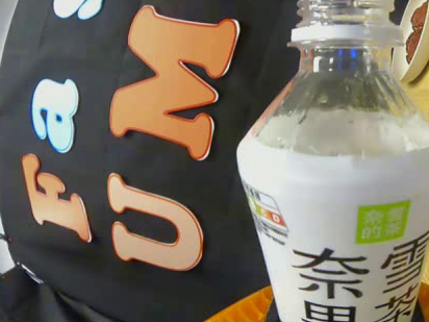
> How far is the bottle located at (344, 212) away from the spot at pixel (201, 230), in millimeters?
794 mm
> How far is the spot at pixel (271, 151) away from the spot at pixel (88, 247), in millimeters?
1082 mm
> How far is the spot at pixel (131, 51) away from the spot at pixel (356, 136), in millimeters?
837 mm
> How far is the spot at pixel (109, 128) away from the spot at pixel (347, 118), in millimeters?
859 mm
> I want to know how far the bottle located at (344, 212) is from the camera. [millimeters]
69 mm
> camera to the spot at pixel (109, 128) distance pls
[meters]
0.868 m
